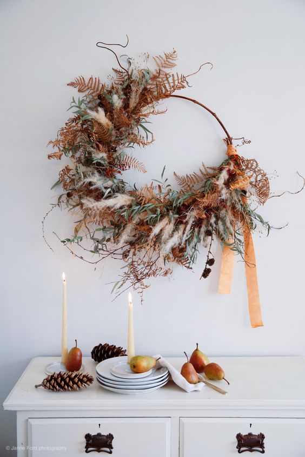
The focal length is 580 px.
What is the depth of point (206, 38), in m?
2.035
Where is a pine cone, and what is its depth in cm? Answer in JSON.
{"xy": [66, 381], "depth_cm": 173.1}
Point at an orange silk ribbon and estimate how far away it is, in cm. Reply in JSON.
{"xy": [249, 271], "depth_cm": 202.3}
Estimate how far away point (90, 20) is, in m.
2.019
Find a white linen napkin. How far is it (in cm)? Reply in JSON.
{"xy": [177, 376], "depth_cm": 176.8}
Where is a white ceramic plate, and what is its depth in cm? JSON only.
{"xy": [110, 377], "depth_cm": 173.6}
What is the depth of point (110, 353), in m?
1.922
